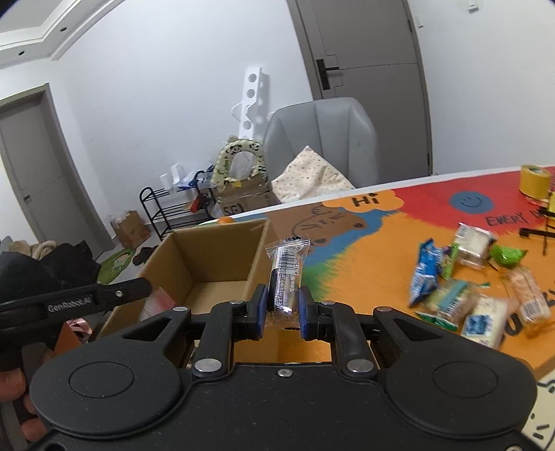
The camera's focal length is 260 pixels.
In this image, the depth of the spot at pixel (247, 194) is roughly 71.1 in.
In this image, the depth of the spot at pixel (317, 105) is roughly 40.6 in.
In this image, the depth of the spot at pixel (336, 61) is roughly 61.0 in.
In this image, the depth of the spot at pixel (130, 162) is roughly 82.3 in.
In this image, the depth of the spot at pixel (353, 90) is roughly 65.0 in.
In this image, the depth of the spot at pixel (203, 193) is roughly 83.4 in.
